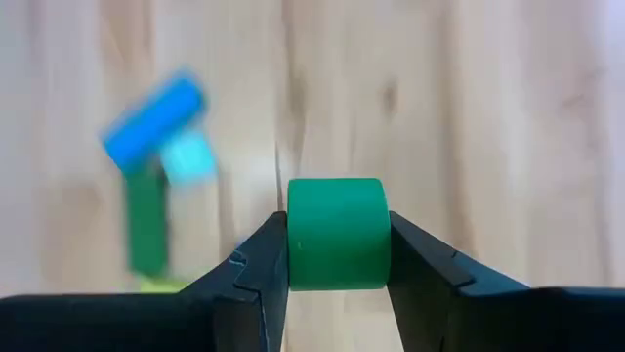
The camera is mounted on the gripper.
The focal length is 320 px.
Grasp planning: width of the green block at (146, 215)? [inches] Approximately 1.0 inches.
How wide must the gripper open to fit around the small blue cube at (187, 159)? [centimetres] 3.3 centimetres, roughly.
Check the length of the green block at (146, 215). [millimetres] Around 77 millimetres long.
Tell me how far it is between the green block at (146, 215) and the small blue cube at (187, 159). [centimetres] Approximately 5.0 centimetres.
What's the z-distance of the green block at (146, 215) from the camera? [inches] It's roughly 8.8 inches from the lens.
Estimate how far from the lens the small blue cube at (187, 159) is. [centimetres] Close to 22.0 centimetres.
